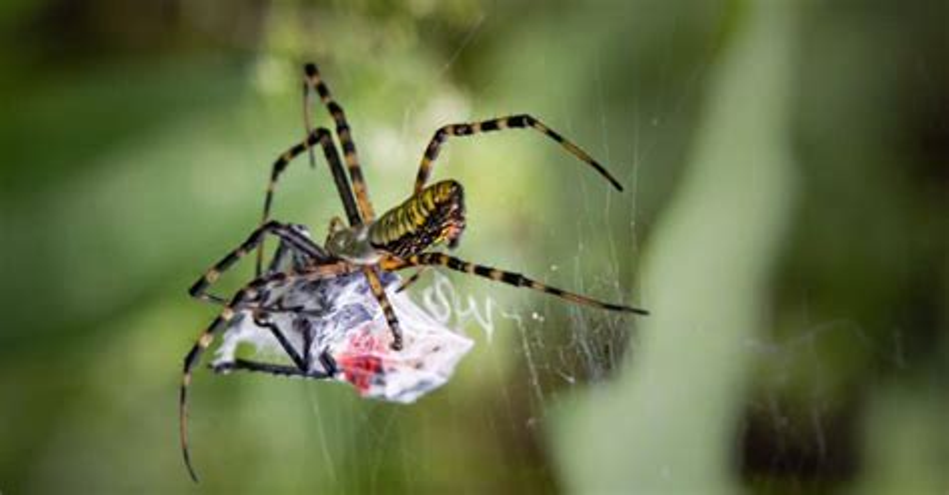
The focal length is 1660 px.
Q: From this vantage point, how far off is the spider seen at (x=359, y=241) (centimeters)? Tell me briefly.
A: In camera coordinates, the spider seen at (x=359, y=241) has a depth of 20.1cm.
